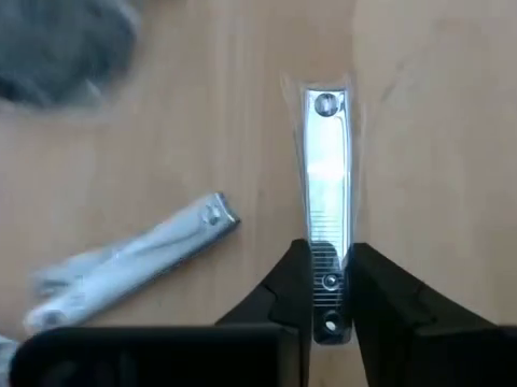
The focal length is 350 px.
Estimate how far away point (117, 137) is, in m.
0.16
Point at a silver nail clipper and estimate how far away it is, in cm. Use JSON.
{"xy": [103, 273], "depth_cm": 12.9}
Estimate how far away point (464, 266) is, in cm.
14.4
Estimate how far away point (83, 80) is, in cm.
16.5
